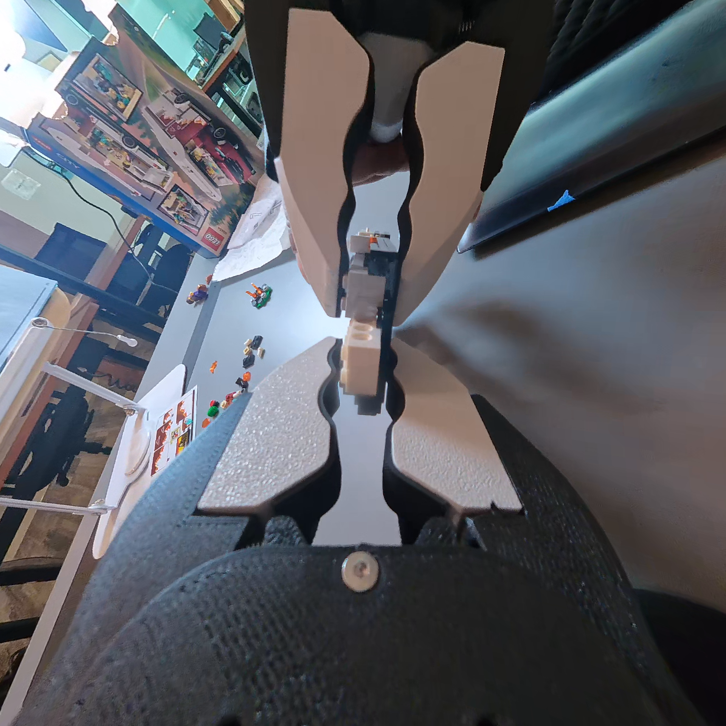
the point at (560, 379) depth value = 158 mm
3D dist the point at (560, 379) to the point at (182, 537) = 171 mm
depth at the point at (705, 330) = 132 mm
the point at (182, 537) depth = 58 mm
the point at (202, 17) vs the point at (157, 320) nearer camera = The point at (157, 320)
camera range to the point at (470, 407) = 90 mm
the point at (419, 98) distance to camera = 97 mm
